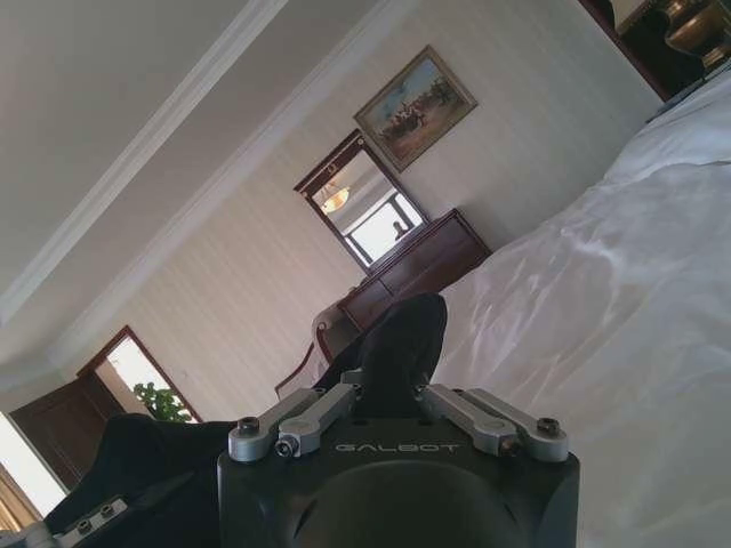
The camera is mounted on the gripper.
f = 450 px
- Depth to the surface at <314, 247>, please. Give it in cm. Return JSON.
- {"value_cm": 391.2}
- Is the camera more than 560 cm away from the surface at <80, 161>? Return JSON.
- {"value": false}
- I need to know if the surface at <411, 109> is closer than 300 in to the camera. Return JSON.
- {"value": true}
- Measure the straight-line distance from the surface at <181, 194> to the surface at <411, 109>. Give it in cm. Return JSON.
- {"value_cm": 203.7}
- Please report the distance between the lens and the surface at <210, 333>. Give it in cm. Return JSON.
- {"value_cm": 429.2}
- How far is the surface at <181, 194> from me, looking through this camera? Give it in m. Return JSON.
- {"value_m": 3.778}
